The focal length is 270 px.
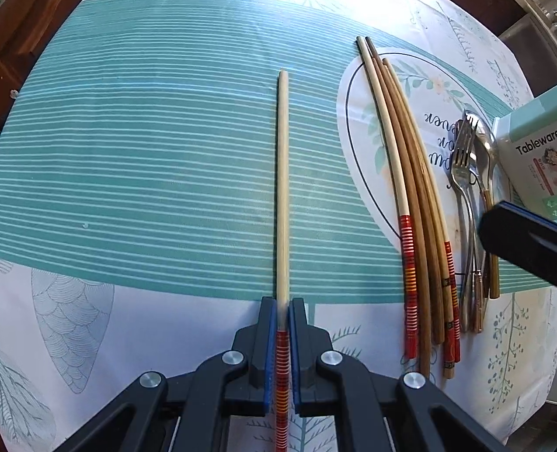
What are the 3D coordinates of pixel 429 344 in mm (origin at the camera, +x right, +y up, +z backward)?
(96, -75, -139)

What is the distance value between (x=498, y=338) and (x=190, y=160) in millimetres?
276

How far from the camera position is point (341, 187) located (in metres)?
0.147

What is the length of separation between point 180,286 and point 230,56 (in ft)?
0.465

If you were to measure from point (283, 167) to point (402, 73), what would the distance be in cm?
14.4

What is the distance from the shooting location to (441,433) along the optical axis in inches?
1.76

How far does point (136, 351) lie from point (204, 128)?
12.2cm

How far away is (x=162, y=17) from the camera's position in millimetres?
141

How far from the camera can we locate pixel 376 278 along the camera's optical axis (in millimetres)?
143

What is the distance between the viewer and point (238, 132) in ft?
0.456

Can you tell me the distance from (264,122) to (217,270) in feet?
0.276

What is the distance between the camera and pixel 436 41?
206 millimetres

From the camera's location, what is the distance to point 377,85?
16.2 centimetres

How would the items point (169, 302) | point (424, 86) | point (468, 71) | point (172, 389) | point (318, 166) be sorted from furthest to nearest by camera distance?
point (468, 71)
point (424, 86)
point (318, 166)
point (169, 302)
point (172, 389)

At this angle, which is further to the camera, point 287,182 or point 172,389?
point 287,182

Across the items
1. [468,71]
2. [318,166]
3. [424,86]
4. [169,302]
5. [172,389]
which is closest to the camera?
[172,389]

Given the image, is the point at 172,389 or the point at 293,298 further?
the point at 293,298

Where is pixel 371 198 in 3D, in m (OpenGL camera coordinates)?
(0.055, 0.016, -0.150)

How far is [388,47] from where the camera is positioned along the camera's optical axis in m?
0.181

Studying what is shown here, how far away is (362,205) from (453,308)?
98 mm

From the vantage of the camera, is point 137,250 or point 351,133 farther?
point 351,133

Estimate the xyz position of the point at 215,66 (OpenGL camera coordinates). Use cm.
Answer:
(-4.0, 10.0, -14.3)

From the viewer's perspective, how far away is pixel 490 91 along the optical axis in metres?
0.217
